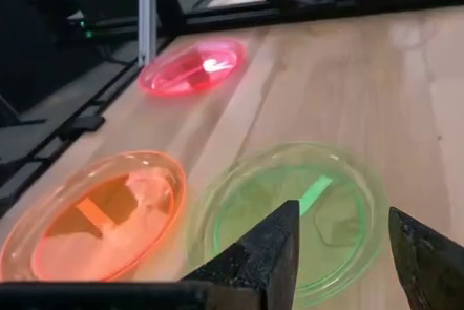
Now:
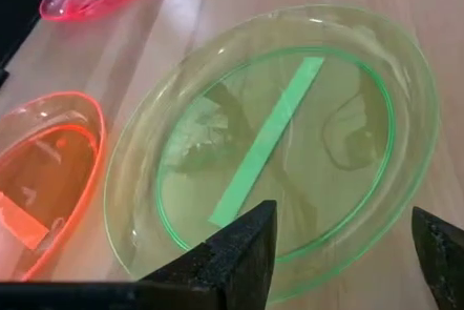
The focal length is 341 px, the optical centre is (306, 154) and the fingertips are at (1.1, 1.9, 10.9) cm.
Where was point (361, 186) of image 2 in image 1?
[339, 259]
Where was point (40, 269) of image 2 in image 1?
[127, 268]
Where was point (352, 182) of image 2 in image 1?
[333, 255]
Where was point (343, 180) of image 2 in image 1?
[327, 253]
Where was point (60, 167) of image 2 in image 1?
[145, 202]
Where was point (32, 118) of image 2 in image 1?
[136, 162]
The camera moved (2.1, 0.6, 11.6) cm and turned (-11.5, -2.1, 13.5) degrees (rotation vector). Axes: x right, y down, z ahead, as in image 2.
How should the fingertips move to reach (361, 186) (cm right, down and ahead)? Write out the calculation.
Match in image 1: (339, 259)
Lens distortion: small
Corrected for the turn = (339, 259) rotated by (11.5, 2.1, -13.5) degrees = (365, 177)
Disparity in y = 177 - 186 = -9 px, too small to triangulate
Estimated depth ~ 13.1 cm
Right of the camera = (x - centre x) * depth / focal length = (361 - 306) * 13.1 / 341 = 2.1 cm
Down from the camera = (y - centre y) * depth / focal length = (186 - 154) * 13.1 / 341 = 1.2 cm
From the fingertips = (right, down, depth) - fingertips = (2.1, 1.2, 13.1) - (1.1, 1.9, 10.9) = (1.0, -0.7, 2.2) cm
Between the fingers? no
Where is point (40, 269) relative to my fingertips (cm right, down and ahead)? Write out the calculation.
Match in image 1: (127, 268)
Lens distortion: small
Corrected for the turn = (127, 268) rotated by (11.5, 2.1, -13.5) degrees = (173, 229)
Disparity in x = 173 - 40 = 133 px
Pixels from centre = 173 - 306 = -133 px
Depth = (focal length * move right - pixels from centre * move ahead) / disparity = (341 * 2.1 - (-133) * 11.6) / 133 = (716.1 - (-1542.8)) / 133 = 2258.9 / 133 = 17.0 cm
Right of the camera ~ -13.5 cm
Down from the camera ~ 5.8 cm
From the fingertips = (right, down, depth) - fingertips = (-13.5, 5.8, 17.0) - (1.1, 1.9, 10.9) = (-14.6, 3.9, 6.1) cm
Between the fingers? no
